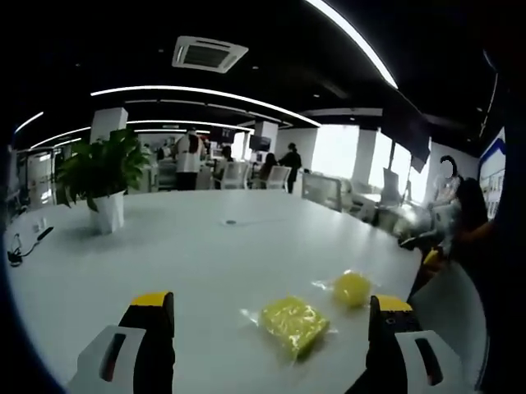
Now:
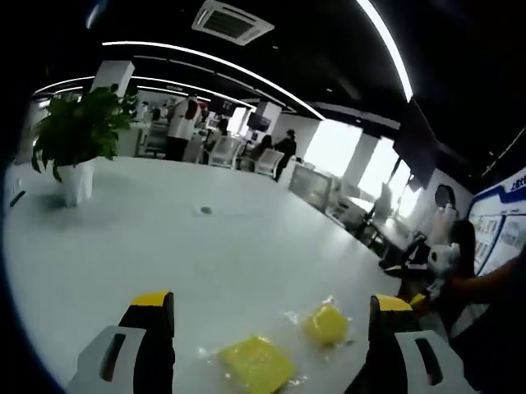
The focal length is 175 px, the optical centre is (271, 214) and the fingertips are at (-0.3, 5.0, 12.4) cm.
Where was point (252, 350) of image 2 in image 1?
[289, 306]
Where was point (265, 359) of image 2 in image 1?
[301, 313]
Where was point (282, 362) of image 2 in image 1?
[315, 313]
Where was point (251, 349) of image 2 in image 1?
[288, 305]
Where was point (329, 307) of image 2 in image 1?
[352, 273]
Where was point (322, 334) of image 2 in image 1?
[349, 296]
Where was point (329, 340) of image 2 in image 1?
[356, 303]
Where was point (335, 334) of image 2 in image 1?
[359, 293]
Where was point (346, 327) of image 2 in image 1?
[368, 288]
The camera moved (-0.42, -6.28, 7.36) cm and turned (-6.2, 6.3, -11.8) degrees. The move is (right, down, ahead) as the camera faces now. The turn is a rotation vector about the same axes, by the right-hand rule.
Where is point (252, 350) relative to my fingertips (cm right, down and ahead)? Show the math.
Match in image 1: (289, 306)
Lens distortion: too large to triangulate
Estimated depth ≈ 17.7 cm
Right of the camera ≈ -2.5 cm
Down from the camera ≈ 17.8 cm
Offset = (right, down, depth) − fingertips = (-2.5, 17.8, 17.7) − (-0.3, 5.0, 12.4) = (-2.2, 12.8, 5.3) cm
Is that point where the fingertips would close? no
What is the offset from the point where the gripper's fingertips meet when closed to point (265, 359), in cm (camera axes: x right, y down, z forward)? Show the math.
Match in image 1: (301, 313)
Lens distortion: too large to triangulate
Estimated depth ≈ 17.0 cm
Right of the camera ≈ -0.8 cm
Down from the camera ≈ 19.0 cm
Offset = (right, down, depth) − fingertips = (-0.8, 19.0, 17.0) − (-0.3, 5.0, 12.4) = (-0.5, 14.0, 4.6) cm
Is that point where the fingertips would close? no
